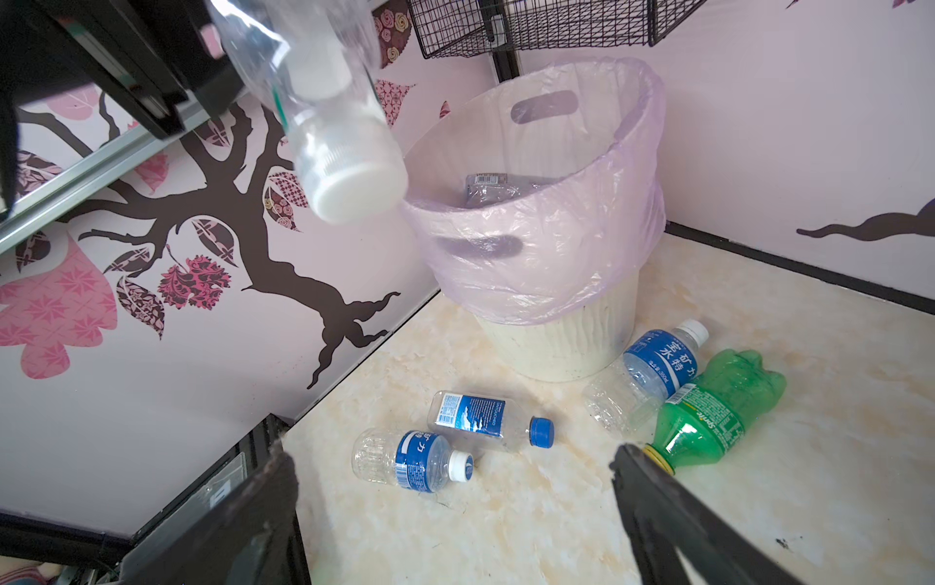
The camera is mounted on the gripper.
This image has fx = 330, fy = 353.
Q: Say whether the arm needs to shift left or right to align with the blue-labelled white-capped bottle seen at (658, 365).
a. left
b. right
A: b
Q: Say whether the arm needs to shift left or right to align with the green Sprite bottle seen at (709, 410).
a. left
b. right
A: b
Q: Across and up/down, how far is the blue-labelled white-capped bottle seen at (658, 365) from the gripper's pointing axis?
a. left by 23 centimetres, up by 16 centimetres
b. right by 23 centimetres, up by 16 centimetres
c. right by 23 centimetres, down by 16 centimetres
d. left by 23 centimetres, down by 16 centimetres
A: c
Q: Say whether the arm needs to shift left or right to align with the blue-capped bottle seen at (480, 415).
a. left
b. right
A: b
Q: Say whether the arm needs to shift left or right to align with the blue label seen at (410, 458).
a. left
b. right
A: a
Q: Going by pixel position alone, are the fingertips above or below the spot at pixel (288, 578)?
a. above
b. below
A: a
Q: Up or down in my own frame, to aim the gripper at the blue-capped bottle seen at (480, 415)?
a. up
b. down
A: b
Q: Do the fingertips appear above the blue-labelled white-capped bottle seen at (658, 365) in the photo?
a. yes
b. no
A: b
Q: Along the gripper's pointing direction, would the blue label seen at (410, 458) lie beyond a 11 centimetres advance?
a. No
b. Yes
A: b
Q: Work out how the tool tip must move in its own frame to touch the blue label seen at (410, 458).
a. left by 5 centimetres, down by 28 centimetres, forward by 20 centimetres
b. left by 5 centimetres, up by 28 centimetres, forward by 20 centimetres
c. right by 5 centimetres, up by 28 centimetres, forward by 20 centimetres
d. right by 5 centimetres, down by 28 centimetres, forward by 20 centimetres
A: a
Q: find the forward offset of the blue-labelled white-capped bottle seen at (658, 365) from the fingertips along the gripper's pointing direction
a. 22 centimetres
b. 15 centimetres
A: a
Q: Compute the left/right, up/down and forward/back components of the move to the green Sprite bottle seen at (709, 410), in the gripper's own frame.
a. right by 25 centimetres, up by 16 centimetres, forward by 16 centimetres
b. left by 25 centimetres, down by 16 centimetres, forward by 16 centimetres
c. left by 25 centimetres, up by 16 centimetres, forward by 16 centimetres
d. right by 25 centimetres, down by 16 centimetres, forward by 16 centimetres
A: d
